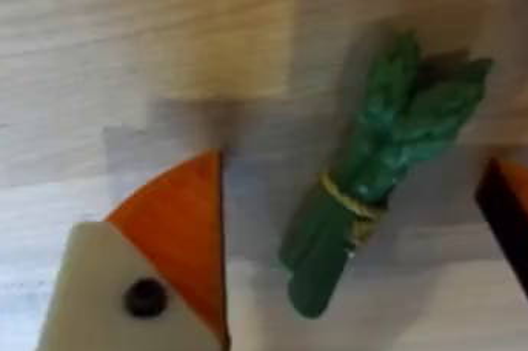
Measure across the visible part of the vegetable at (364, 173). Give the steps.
True size ≈ 9.1 cm
Edges: (287, 290), (445, 53)
Size in pixels = √((445 − 287)² + (290 − 53)²) = 285 px
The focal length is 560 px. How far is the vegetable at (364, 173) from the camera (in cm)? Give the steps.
Depth = focal length × true size / size in pixels = 560 × 9.1 / 285 = 17.9 cm
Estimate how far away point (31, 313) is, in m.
0.23
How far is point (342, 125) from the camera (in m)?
0.18
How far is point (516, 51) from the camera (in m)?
0.17
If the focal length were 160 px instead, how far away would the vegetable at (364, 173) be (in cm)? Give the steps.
Depth = focal length × true size / size in pixels = 160 × 9.1 / 285 = 5.1 cm
